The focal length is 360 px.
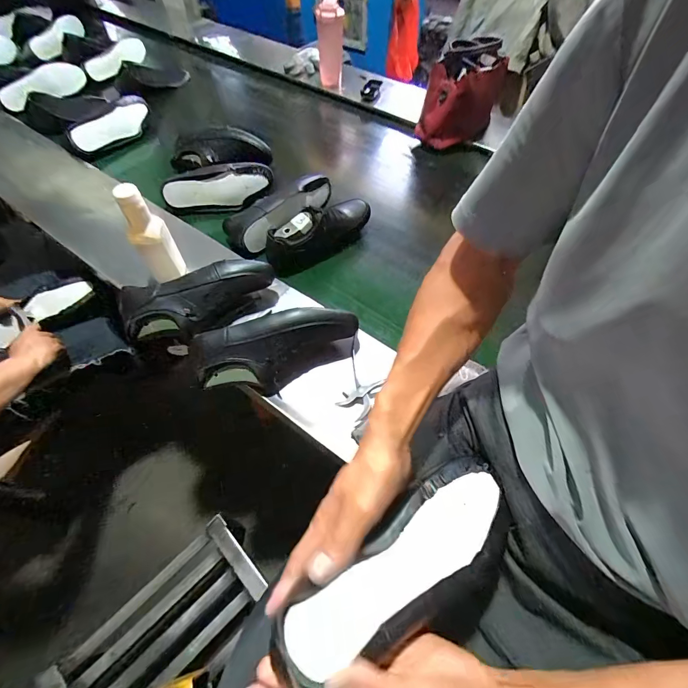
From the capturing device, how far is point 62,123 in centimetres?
123.1

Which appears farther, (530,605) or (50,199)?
(50,199)

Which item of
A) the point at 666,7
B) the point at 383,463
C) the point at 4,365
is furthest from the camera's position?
the point at 4,365

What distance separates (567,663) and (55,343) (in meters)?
1.032

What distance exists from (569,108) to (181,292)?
602 mm

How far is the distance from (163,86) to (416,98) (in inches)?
36.04

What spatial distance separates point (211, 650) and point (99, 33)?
2325mm

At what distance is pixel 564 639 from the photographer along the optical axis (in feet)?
1.120

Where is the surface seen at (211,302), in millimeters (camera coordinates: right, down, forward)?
(-243, -77, 667)

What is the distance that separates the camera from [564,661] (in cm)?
33.4

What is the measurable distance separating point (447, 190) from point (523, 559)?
1.039 meters

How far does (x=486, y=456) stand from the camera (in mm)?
400

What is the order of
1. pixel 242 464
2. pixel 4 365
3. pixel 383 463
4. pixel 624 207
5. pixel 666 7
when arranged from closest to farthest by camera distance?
pixel 666 7 < pixel 624 207 < pixel 383 463 < pixel 4 365 < pixel 242 464

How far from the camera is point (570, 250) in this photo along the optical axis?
258 mm

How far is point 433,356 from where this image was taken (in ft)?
1.188

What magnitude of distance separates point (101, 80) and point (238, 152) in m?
0.801

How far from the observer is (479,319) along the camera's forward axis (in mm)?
375

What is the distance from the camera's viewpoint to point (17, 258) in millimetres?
1801

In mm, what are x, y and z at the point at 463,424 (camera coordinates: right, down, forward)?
(139, 93, 422)

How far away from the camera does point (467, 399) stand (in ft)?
1.413

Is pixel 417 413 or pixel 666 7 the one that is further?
pixel 417 413

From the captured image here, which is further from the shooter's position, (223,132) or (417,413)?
(223,132)

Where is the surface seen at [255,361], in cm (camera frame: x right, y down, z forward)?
(-14.9, 2.9, 61.0)
